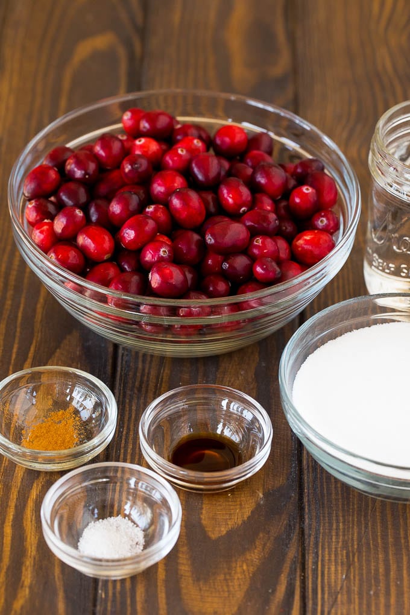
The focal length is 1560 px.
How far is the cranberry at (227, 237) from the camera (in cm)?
78.0
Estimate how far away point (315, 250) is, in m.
0.801
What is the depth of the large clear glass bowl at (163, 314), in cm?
77.9
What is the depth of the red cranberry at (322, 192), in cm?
82.4
